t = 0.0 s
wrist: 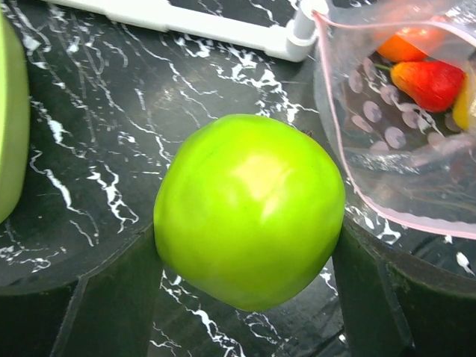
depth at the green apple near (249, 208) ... 10 centimetres.
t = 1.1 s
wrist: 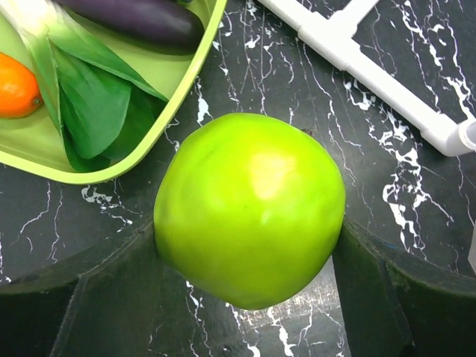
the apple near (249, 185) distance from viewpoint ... 11 centimetres.
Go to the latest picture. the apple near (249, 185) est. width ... 7 centimetres.
